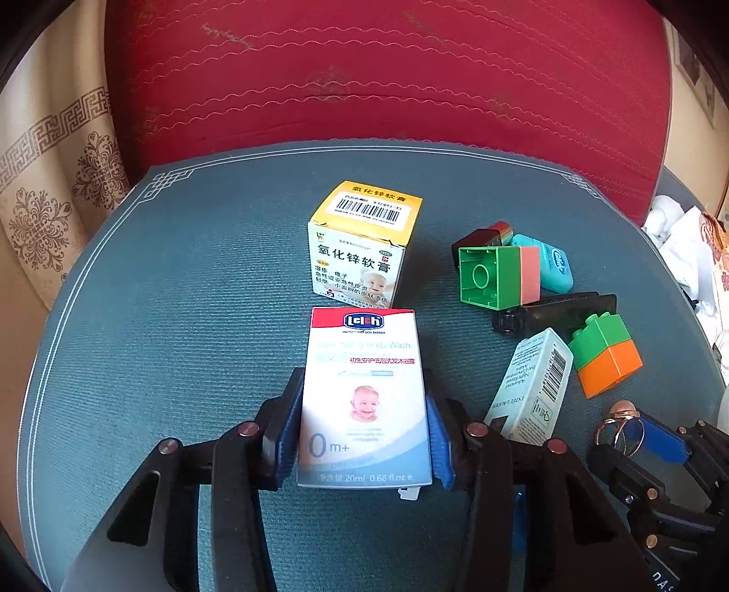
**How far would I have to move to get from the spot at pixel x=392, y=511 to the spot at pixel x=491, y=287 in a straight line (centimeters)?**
11.5 cm

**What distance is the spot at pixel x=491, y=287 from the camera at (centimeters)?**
13.2 cm

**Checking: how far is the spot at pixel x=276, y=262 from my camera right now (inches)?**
6.9 in

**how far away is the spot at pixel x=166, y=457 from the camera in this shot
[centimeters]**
5.7 cm

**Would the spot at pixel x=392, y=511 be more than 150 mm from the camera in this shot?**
no

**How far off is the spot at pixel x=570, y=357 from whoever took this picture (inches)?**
4.3 in

